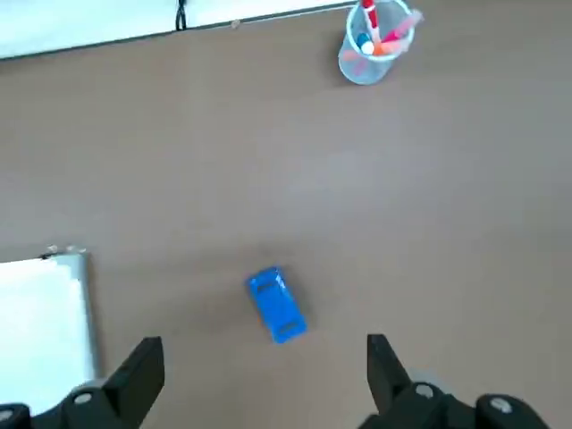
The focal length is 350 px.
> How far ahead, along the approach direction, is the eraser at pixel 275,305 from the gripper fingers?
about 35.9 cm
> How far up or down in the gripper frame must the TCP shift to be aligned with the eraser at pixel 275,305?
12.3 cm down
